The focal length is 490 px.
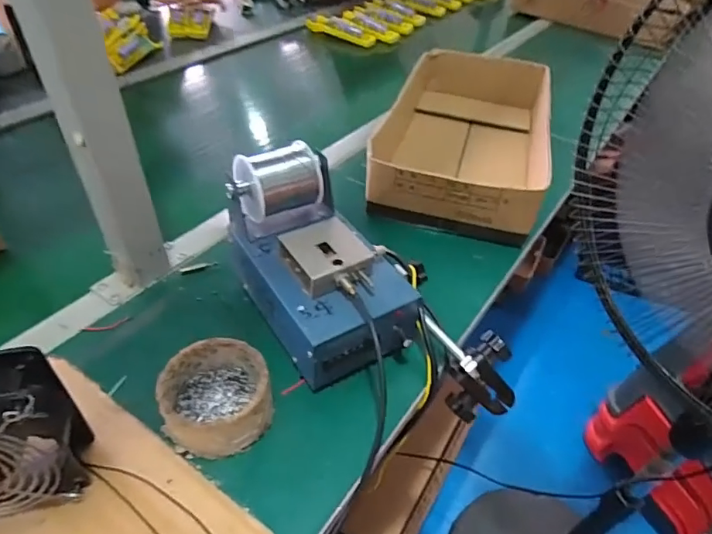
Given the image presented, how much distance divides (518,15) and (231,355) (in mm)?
1358

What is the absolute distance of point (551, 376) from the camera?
1.341 metres

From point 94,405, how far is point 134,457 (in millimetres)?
59

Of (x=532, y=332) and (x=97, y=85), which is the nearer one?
(x=97, y=85)

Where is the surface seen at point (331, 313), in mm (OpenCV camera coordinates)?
(-20, 40, 416)

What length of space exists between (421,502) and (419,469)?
62mm

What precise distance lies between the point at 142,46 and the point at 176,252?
1.984 feet

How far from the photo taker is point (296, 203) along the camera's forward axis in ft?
1.572

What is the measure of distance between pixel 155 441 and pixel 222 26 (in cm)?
98.5

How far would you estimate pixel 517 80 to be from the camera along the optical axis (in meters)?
0.857

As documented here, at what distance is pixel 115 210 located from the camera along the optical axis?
1.486 ft

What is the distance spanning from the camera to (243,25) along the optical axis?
1163 mm

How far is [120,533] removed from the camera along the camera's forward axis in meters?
0.341

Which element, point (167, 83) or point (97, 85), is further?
point (167, 83)

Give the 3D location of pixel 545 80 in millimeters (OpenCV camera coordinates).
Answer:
(325, -320, 833)

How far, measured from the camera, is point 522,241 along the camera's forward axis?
1.966ft

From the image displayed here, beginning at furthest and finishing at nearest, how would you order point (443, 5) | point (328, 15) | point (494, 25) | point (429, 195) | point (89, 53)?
point (494, 25), point (443, 5), point (328, 15), point (429, 195), point (89, 53)

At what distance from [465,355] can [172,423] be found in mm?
244

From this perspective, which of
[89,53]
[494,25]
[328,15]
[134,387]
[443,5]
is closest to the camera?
[89,53]

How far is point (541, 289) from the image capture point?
1.449 meters

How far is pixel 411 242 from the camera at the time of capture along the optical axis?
0.609 m

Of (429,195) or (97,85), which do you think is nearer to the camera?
(97,85)

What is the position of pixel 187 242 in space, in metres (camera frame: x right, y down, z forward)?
(-0.195, -0.028, 0.573)
